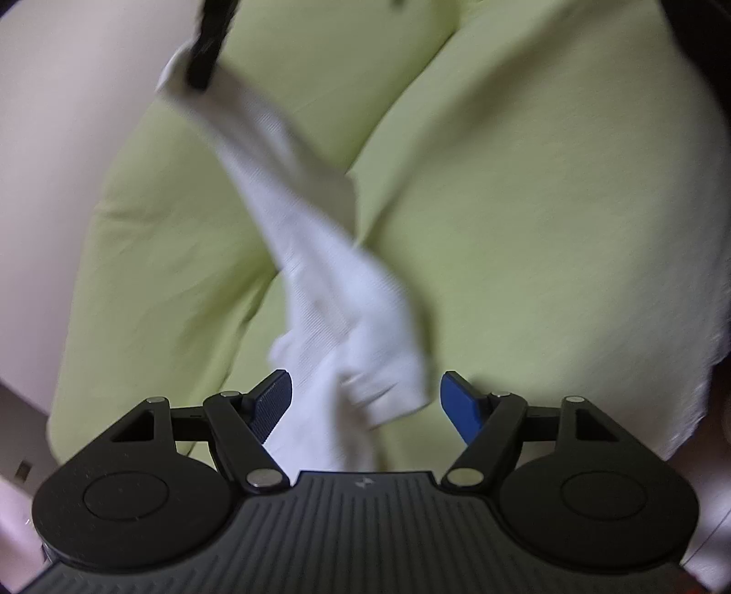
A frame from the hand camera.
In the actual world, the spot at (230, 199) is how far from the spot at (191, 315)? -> 0.271 m
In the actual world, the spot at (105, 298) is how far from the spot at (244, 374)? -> 0.408 m
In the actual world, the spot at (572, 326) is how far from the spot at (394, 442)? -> 0.124 m
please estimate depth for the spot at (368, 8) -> 0.503 m
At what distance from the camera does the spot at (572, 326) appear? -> 0.139 m
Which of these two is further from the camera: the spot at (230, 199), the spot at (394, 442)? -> the spot at (230, 199)
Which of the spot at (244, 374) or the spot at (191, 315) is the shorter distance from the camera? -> the spot at (244, 374)
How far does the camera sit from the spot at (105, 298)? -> 0.627 m
